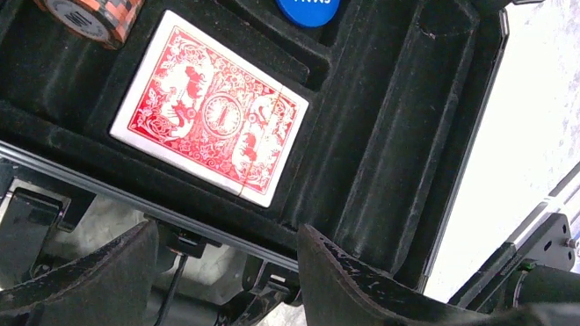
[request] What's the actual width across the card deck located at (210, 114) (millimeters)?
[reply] 88
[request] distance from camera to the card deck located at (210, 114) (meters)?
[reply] 0.188
